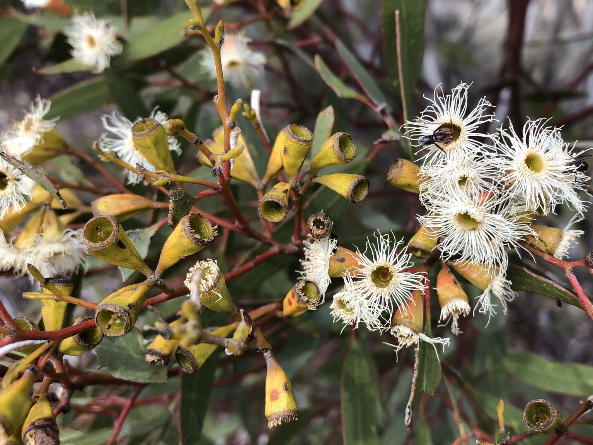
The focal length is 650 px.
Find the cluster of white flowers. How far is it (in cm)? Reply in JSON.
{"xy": [489, 183], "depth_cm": 15.3}
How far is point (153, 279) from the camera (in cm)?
13.7
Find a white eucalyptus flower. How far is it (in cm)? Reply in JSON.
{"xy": [541, 167], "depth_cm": 15.0}
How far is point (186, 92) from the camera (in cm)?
24.5
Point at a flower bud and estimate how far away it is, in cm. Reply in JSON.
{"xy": [277, 390], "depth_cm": 13.7}
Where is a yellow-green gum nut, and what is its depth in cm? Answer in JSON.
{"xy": [4, 411], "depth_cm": 11.7}
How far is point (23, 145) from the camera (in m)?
0.173
